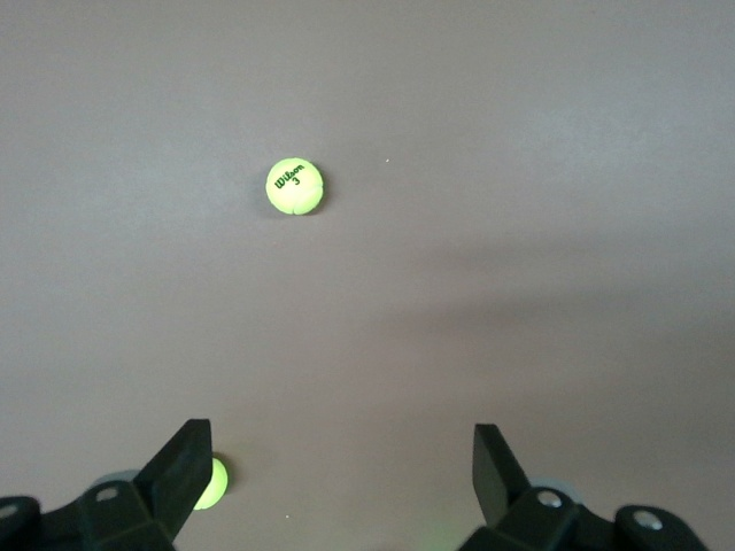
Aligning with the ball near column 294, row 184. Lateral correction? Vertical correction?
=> Left: 3.1 in, up: 5.6 in
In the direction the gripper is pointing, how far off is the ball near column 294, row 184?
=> About 14.6 in
